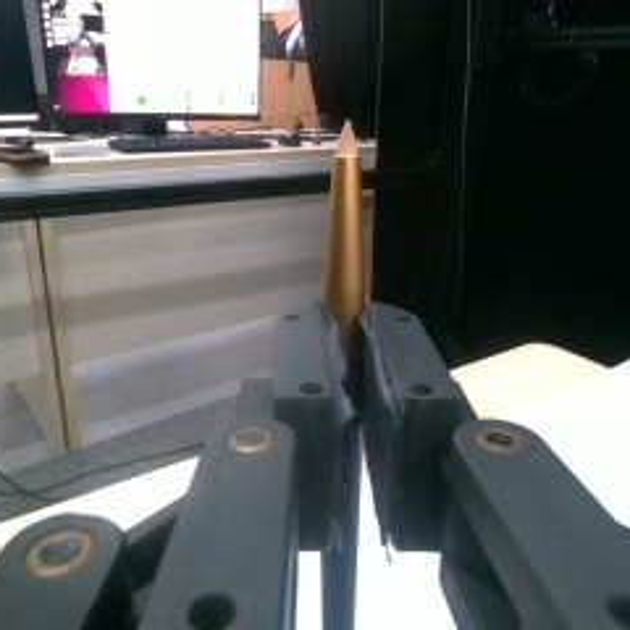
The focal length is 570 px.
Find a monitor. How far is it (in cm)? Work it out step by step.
Position in the image: (150, 59)
Edge pixels: (45, 66), (258, 66)
Size in pixels = 258 − 45 = 213 px
Actual size ≈ 60.2 cm
Distance = focal length × actual size ÷ size in pixels = 570 × 60.2 ÷ 213 = 161.1 cm
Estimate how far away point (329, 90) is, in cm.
208.1
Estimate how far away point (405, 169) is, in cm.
134.3
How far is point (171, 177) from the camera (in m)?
1.238
